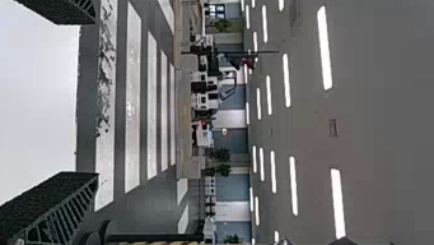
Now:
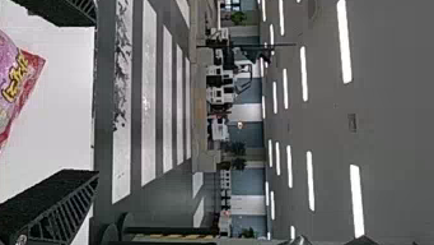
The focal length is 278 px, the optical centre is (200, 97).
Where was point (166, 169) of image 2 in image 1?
[150, 175]
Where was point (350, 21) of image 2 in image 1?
[330, 29]
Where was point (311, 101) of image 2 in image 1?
[293, 107]
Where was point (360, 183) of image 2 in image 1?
[341, 187]
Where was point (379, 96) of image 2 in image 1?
[358, 101]
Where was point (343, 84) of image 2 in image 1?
[323, 91]
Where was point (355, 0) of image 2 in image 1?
[335, 11]
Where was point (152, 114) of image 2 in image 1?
[136, 119]
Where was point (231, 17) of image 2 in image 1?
[215, 24]
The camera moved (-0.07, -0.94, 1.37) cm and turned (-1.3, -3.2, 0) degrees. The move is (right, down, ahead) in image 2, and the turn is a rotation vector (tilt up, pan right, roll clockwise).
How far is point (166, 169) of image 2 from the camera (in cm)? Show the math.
In image 1: (150, 175)
Lens distortion: small
With the camera's turn undone = (150, 175) rotated by (1.3, 3.2, 0) degrees = (166, 168)
Shift in y = 168 − 169 = -1 px, too small to triangulate
Estimated depth ≈ 420.3 cm
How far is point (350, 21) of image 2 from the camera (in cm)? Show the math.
In image 1: (330, 29)
Lens distortion: small
With the camera's turn undone = (330, 29) rotated by (1.3, 3.2, 0) degrees = (350, 20)
Shift in y = 20 − 21 = -1 px, too small to triangulate
Estimated depth ≈ 387.1 cm
